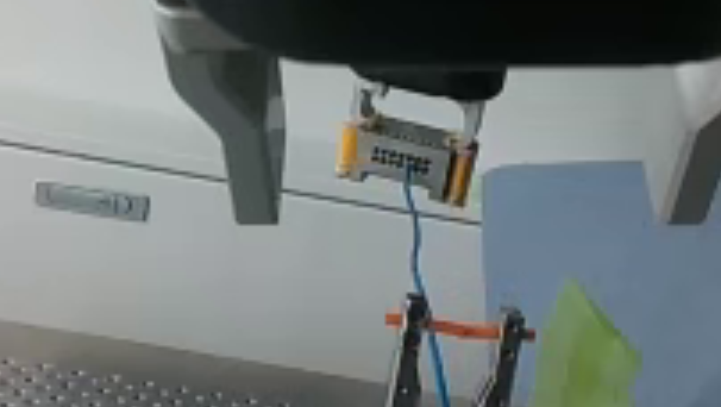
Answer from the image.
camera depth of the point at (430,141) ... 46.5 centimetres.
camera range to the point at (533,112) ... 127.1 centimetres.
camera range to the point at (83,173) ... 112.6 centimetres.
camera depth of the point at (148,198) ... 112.9 centimetres.
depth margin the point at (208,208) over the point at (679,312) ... 17.1 centimetres.
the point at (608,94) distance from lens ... 126.8 centimetres.
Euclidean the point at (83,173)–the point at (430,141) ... 73.2 centimetres.
